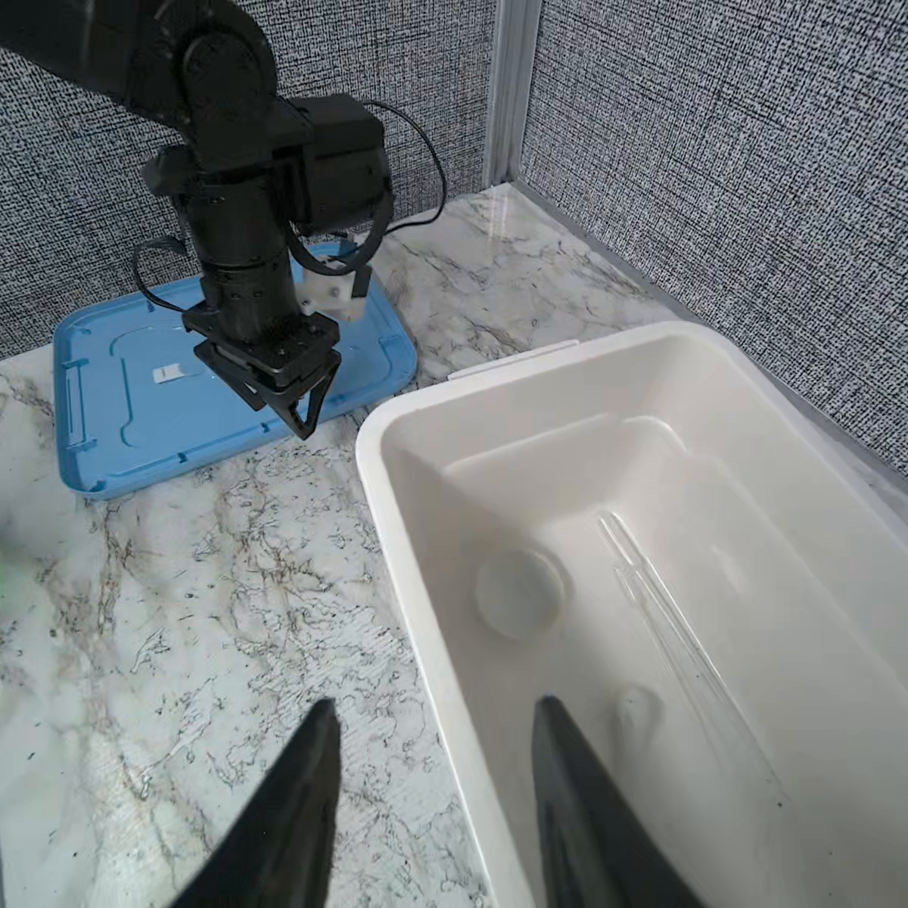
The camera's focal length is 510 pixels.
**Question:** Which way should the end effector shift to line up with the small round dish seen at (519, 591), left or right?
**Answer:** Easy: right.

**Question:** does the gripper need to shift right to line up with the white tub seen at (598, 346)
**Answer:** Yes

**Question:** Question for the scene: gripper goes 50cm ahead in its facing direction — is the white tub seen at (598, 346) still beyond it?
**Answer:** No

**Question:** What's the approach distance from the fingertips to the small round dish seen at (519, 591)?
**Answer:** About 0.241m.

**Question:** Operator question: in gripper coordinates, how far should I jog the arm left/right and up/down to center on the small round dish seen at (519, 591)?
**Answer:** Go 0.067m to the right and 0.193m down.

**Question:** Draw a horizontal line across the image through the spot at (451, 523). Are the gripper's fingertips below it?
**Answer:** Yes.

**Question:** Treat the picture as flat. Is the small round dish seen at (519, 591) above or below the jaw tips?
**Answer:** The small round dish seen at (519, 591) appears above the jaw tips in the picture.

